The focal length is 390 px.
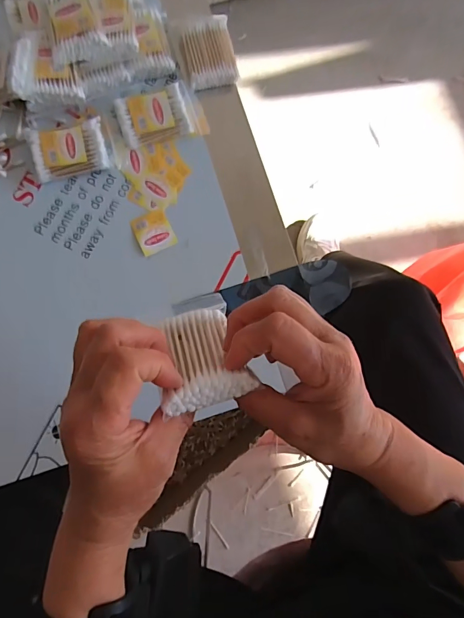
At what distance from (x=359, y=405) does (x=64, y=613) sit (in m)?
0.203

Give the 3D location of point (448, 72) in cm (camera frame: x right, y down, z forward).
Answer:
(55.2, -60.4, 98.7)

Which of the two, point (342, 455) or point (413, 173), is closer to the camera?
point (342, 455)

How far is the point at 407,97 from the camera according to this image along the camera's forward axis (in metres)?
0.965

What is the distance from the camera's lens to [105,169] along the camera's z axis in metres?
0.426

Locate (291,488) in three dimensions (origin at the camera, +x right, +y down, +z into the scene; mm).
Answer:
(128, 384, 826)

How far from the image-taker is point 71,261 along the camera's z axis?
419 mm

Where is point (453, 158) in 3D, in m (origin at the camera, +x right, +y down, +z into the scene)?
(0.537, -0.364, 0.938)

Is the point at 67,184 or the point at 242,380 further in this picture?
the point at 67,184

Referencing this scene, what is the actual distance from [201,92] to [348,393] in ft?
1.286

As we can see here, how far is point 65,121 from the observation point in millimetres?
430

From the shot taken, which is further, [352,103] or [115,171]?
[352,103]

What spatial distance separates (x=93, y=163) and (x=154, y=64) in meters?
0.133

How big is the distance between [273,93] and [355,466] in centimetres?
95.3

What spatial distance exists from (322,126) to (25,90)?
2.460 ft

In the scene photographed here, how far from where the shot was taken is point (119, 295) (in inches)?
16.25

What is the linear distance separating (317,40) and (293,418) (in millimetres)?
1057

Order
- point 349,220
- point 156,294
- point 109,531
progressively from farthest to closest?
point 349,220 > point 156,294 > point 109,531

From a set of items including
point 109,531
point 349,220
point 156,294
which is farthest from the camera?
point 349,220

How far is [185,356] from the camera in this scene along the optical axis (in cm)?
24.7

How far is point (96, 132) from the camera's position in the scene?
41.7 cm

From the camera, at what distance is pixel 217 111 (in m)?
0.446

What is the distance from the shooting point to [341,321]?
454 mm
